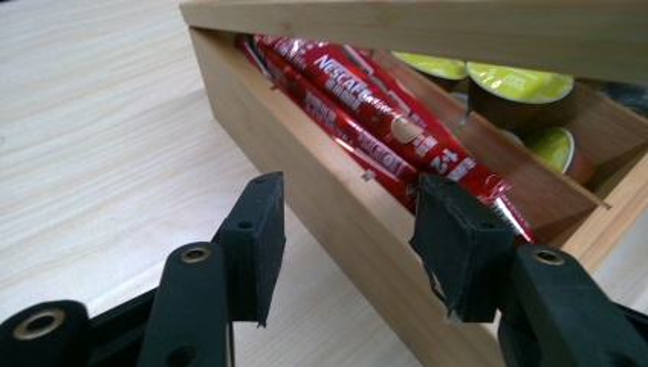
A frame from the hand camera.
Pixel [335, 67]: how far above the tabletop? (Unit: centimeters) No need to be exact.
8
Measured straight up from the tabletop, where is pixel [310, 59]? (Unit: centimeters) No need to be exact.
8
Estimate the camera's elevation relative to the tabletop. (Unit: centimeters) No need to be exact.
18
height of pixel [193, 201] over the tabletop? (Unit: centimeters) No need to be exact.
0
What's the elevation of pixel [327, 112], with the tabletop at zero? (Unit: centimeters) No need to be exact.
7
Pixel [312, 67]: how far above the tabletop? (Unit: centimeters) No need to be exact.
8
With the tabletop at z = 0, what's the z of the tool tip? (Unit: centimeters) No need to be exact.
9
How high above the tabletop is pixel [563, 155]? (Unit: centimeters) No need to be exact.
6
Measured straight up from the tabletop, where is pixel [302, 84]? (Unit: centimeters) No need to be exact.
7
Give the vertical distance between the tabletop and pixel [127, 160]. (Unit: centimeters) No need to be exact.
0
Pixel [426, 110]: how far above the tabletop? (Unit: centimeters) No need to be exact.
7
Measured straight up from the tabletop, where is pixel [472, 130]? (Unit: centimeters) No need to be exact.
7
